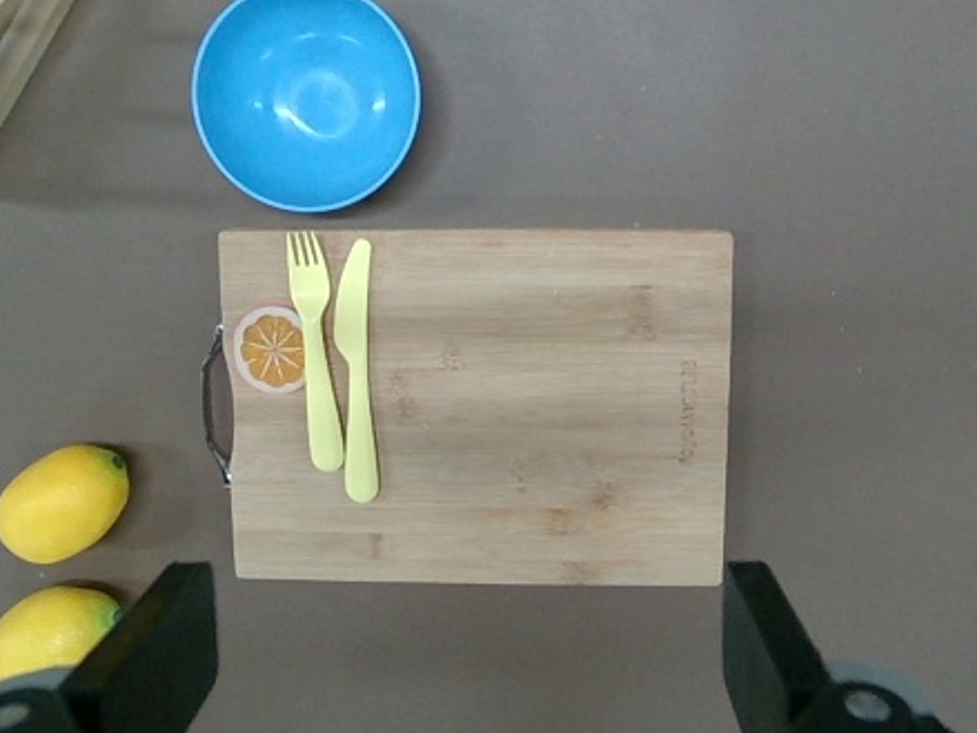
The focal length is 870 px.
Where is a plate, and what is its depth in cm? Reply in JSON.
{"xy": [303, 76], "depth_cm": 53.3}
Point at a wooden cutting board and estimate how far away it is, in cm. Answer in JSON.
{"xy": [550, 366], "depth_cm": 55.2}
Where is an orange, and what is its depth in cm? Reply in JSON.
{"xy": [268, 355], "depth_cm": 55.4}
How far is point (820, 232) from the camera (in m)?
0.550
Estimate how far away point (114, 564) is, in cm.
59.3
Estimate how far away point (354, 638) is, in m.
0.593
